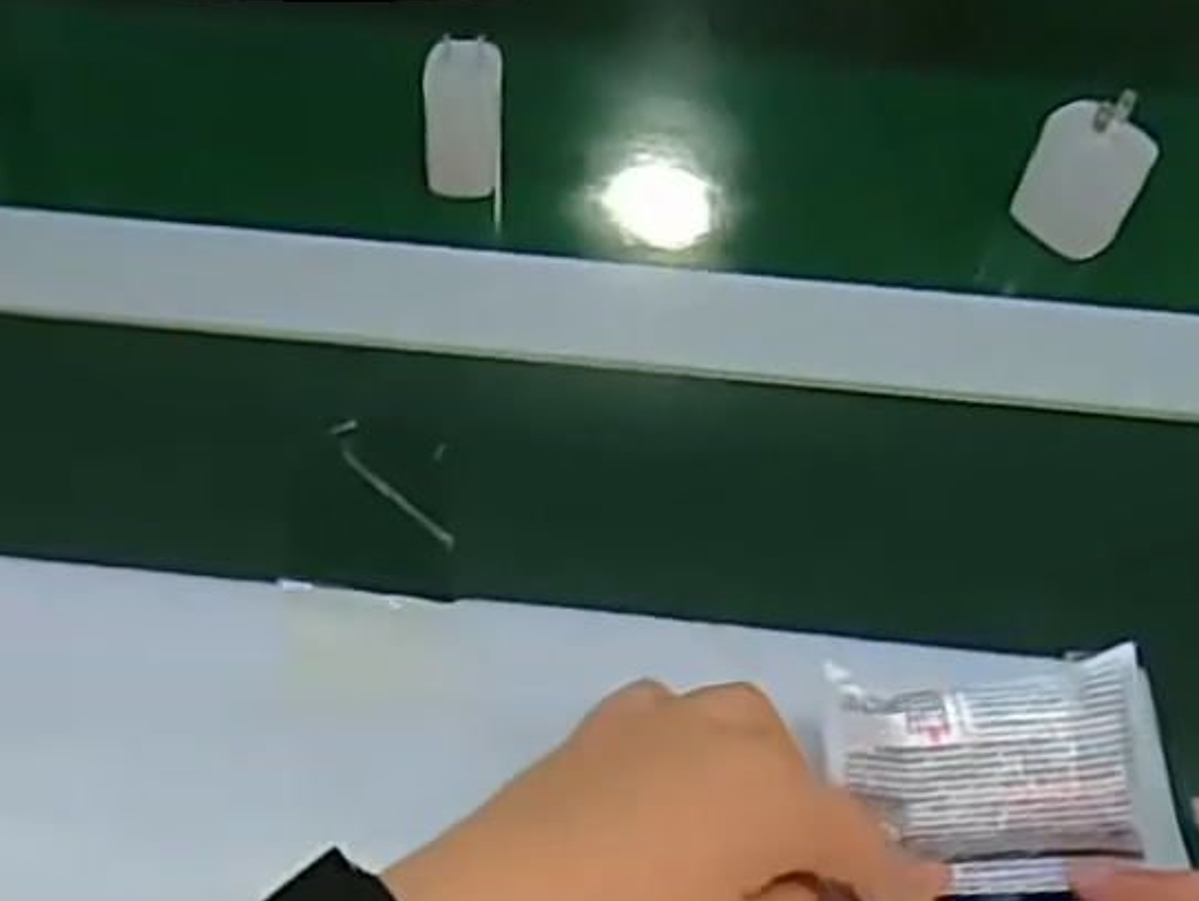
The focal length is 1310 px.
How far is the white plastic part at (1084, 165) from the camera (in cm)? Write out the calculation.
Opposite edges: (1129, 89), (1048, 250)
Actual span: about 7.2 cm
Span in pixels = sqrt((1129 - 1048)^2 + (250 - 89)^2) = 180 px
Distance from the camera = focal length * actual span / span in pixels = 1310 * 7.2 / 180 = 52.4 cm
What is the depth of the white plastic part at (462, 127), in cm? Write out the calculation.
Opposite edges: (462, 38), (462, 199)
Actual span: about 6.5 cm
Span in pixels = 199 - 38 = 161 px
Distance from the camera = focal length * actual span / span in pixels = 1310 * 6.5 / 161 = 52.9 cm
